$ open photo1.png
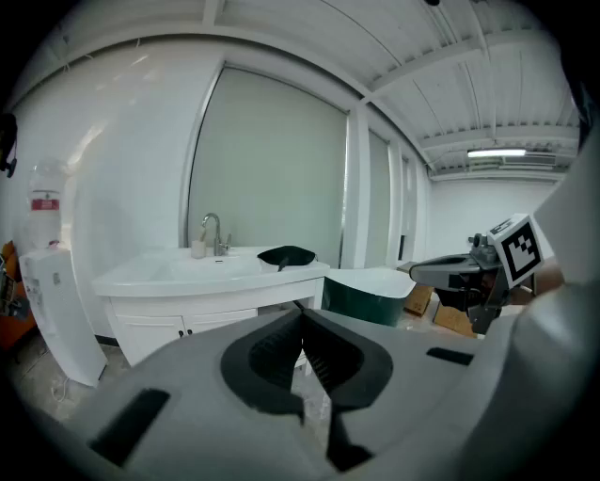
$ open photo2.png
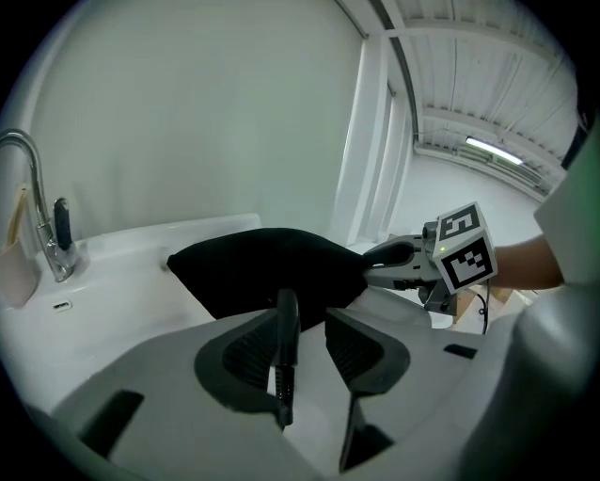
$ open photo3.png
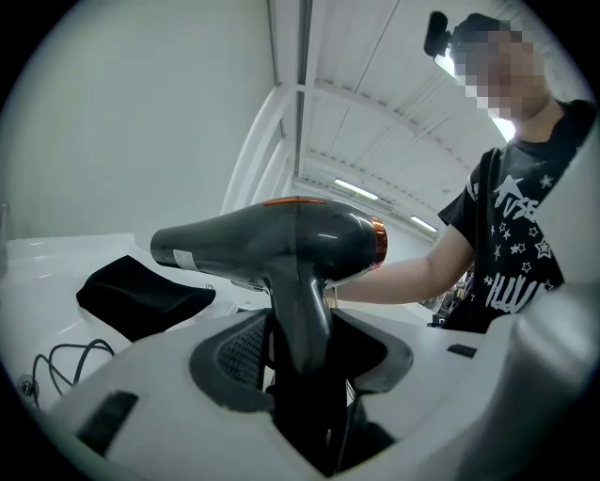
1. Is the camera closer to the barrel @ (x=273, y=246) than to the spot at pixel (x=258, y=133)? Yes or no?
yes
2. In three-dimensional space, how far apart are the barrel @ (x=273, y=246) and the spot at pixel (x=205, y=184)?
1066mm
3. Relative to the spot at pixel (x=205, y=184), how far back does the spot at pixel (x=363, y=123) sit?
808mm
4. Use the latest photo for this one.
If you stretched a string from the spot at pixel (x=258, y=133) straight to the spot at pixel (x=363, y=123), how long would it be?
1626mm
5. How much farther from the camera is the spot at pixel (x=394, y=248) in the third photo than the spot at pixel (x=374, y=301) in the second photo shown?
3959mm
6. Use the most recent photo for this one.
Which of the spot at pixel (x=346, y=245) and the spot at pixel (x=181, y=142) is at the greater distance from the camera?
the spot at pixel (x=181, y=142)
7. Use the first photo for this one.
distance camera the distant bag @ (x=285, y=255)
808mm
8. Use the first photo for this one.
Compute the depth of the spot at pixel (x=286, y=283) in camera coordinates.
577mm
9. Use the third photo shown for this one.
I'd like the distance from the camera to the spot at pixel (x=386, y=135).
1684mm
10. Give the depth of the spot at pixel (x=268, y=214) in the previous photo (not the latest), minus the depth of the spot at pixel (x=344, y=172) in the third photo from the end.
-893mm
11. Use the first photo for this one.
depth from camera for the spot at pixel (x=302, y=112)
1168mm
